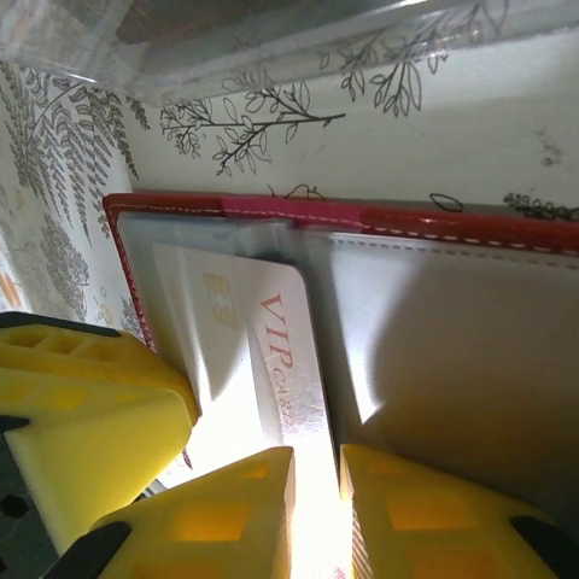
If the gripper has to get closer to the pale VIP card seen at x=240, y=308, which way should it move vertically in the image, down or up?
up

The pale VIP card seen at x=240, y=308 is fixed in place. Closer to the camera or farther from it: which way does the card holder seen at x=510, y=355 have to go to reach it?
farther

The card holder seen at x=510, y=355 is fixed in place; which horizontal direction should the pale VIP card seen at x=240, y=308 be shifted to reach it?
right

